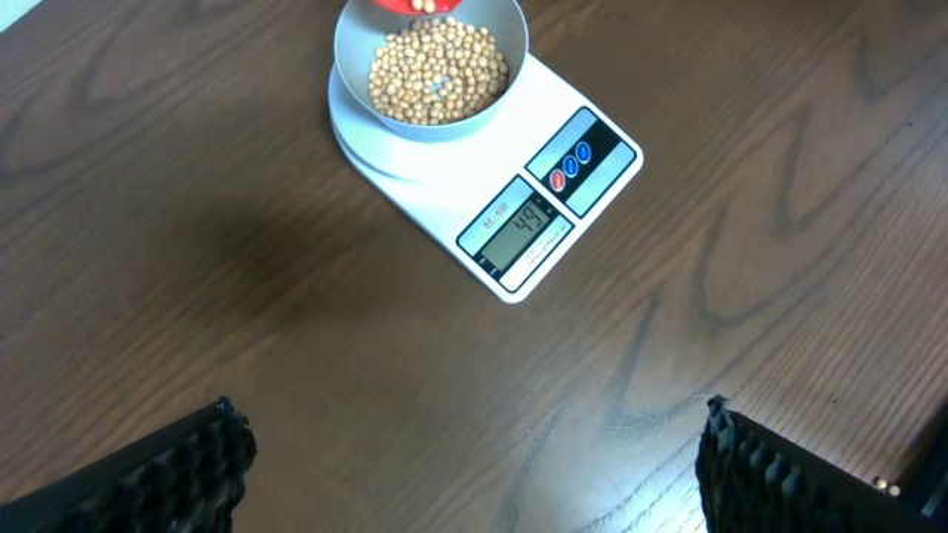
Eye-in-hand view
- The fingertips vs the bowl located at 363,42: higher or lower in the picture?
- In the picture, the fingertips appear lower than the bowl located at 363,42.
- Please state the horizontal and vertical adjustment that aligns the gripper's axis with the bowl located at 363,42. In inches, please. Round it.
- You'd move 3 inches left and 3 inches up.
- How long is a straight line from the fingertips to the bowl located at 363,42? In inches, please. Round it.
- 12 inches.
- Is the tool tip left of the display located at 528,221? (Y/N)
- Y.
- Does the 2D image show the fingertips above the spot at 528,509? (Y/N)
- Y.
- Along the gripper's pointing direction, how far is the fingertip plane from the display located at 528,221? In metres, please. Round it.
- 0.25 metres.
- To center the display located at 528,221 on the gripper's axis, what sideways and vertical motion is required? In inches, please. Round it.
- 1 inch right and 2 inches down.
